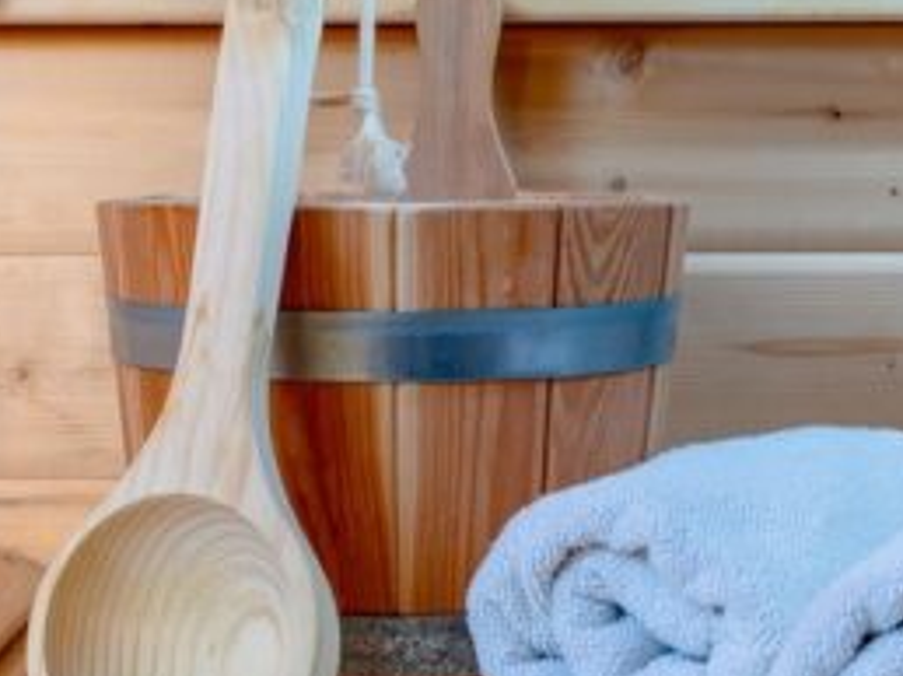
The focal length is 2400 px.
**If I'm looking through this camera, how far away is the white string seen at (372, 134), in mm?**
1107 millimeters.

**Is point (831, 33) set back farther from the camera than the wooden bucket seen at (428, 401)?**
Yep.

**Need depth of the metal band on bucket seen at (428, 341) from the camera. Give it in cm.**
99.1 centimeters.

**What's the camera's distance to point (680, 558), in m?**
0.962 meters.

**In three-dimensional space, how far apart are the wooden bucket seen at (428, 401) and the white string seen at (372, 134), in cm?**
16.6 centimeters.

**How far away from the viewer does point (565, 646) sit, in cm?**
99.1 centimeters.

